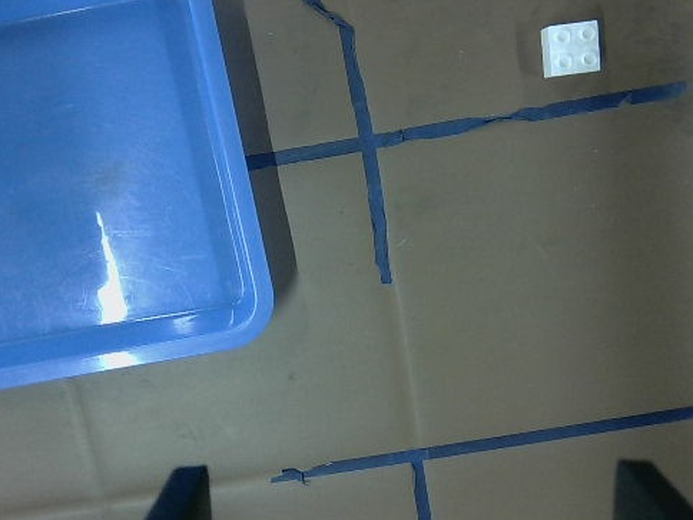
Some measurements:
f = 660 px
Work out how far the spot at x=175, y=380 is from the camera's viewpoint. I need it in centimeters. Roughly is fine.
50
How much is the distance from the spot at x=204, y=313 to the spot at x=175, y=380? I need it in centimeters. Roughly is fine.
6
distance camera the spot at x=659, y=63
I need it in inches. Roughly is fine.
17
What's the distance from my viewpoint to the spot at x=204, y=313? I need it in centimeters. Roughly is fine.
48
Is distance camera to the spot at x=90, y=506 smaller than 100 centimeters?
Yes
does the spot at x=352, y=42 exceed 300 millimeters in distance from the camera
Yes
